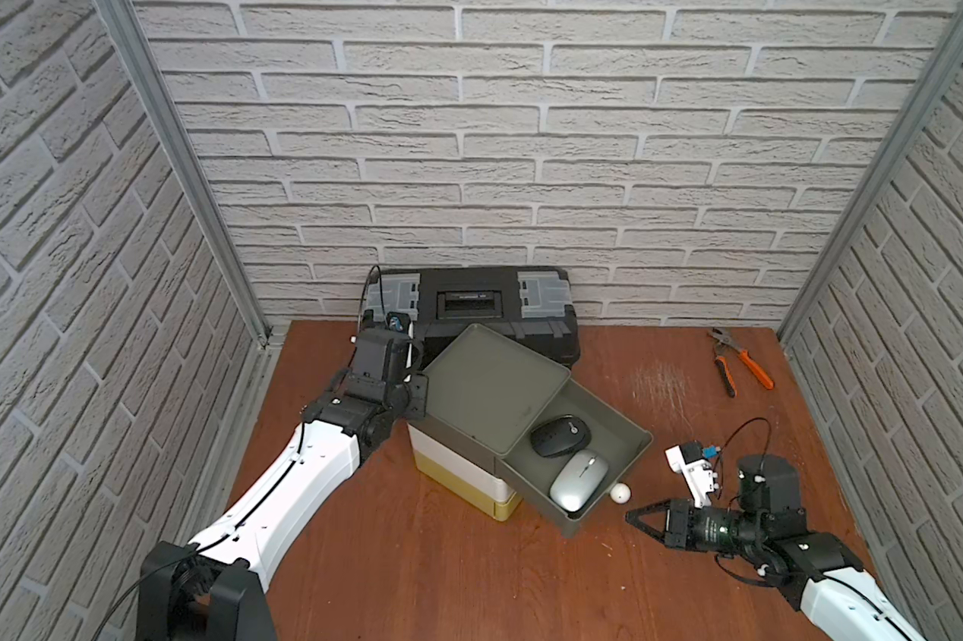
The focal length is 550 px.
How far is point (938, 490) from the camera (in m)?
0.838
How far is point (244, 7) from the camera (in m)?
0.781
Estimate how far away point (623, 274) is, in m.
1.155
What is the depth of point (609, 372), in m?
1.171
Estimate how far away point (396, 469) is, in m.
1.018
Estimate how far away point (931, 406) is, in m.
0.853
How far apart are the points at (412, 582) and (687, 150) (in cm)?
86.2
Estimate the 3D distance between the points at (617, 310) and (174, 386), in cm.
88.6
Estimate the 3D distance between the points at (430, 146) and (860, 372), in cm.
88.3
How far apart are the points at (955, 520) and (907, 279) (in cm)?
38.4
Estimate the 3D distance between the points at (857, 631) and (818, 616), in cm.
4.4
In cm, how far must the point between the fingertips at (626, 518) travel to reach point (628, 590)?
16.4
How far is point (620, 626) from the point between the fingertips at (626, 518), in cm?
18.7
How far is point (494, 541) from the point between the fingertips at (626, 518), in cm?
24.7
